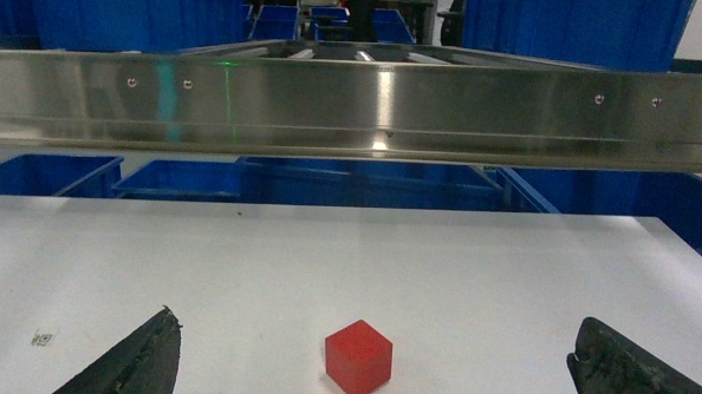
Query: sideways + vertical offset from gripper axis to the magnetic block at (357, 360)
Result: 3mm right, 170mm down
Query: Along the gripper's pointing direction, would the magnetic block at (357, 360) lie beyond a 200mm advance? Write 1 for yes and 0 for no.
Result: 0
